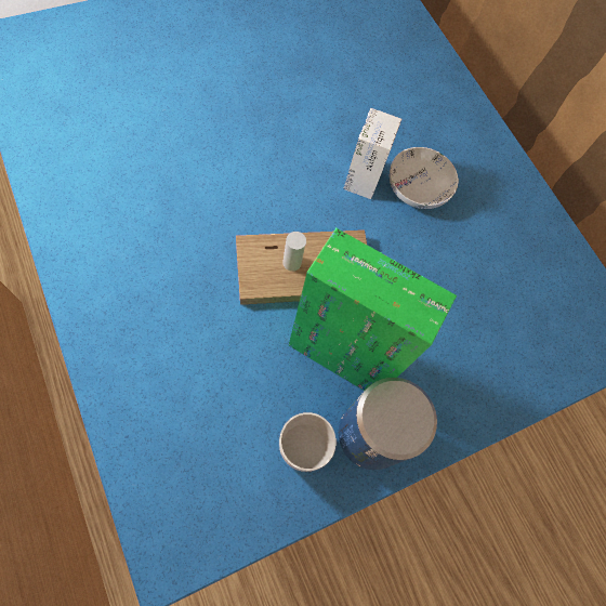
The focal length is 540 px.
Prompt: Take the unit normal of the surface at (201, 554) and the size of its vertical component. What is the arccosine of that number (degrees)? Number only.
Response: 0

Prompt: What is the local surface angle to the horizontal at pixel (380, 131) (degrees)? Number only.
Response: 0

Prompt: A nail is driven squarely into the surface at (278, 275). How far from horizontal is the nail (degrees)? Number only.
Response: 90

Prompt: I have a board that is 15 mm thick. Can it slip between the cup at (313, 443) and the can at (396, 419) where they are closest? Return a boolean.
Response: False

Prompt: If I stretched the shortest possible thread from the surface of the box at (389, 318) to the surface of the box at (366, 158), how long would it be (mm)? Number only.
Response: 177

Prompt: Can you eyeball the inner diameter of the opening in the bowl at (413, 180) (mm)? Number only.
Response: 86

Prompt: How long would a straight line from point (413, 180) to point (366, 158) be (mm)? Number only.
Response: 110

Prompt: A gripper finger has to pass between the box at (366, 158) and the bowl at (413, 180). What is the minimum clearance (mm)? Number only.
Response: 8

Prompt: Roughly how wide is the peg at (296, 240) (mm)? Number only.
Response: 22

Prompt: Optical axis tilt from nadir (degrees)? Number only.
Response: 23

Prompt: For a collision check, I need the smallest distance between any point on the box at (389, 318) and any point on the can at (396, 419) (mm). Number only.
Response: 4

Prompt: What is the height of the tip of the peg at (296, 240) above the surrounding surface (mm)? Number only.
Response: 55

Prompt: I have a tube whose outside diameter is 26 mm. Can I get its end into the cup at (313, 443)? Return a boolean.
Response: True

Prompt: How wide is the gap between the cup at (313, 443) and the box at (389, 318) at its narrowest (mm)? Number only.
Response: 60

